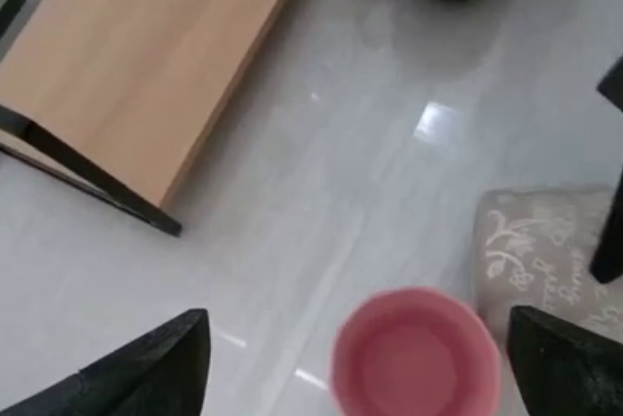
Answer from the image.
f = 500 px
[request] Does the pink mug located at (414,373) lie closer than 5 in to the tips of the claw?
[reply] no
